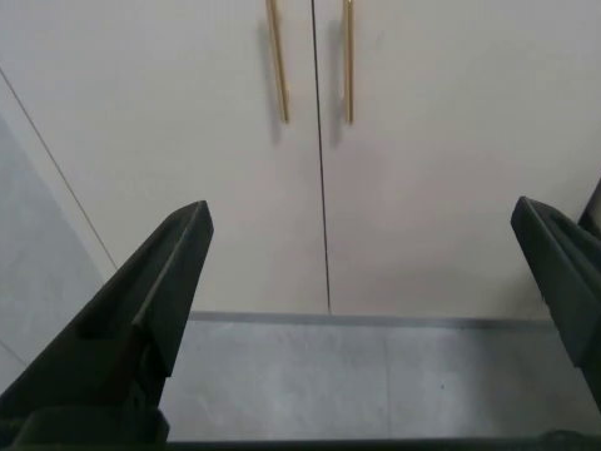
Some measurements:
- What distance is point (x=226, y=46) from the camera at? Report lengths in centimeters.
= 49.8
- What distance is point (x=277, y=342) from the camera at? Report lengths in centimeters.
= 92.1
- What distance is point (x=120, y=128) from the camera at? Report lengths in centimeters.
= 59.2
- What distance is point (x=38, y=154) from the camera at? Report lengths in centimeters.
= 63.9
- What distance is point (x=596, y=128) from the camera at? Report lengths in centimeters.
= 50.5
